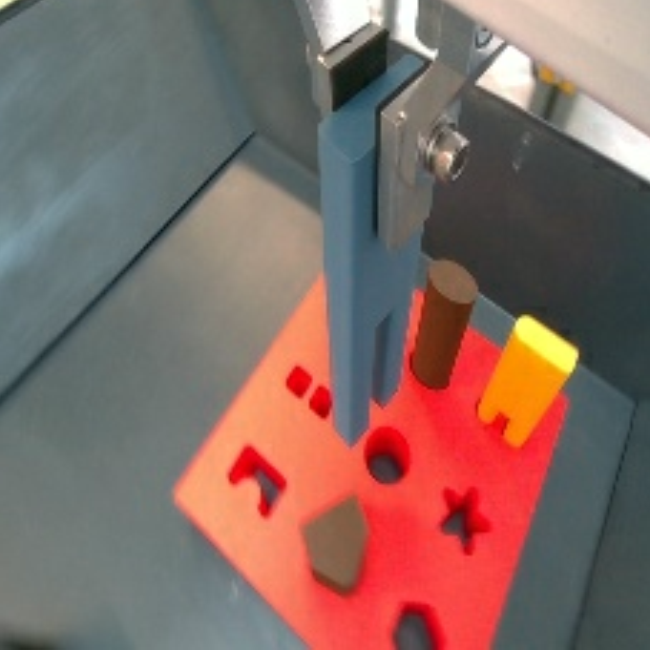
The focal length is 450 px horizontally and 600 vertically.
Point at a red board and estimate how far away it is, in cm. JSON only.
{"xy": [282, 425], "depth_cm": 36.1}
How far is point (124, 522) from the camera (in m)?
0.374
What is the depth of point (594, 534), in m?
0.377
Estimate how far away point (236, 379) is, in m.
0.432
